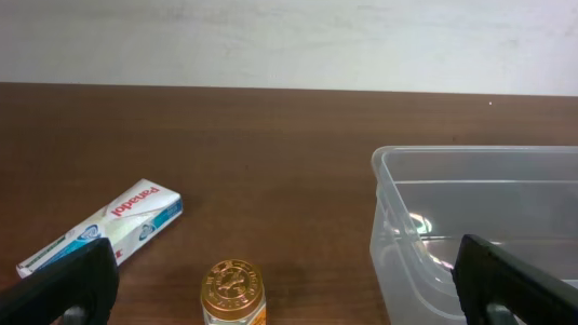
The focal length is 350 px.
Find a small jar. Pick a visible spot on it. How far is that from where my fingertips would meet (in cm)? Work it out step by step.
Where the fingertips would meet: pixel (286, 255), depth ≈ 9.5 cm
Small jar: pixel (234, 303), depth ≈ 21.5 cm
Forward = object depth − fingertip depth = 21.5 − 9.5 = 12.0 cm
Right of the fingertips ≈ -3.3 cm
Down from the fingertips ≈ 7.2 cm
Total distance = √(forward² + right² + down²) = √(12.0² + (-3.3)² + 7.2²) = 14.4 cm
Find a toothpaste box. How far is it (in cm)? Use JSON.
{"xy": [143, 211], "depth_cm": 31.1}
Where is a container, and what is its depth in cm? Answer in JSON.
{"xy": [541, 199], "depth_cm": 31.3}
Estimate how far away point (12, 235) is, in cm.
31.6
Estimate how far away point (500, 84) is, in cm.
65.7
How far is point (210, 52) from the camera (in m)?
0.613
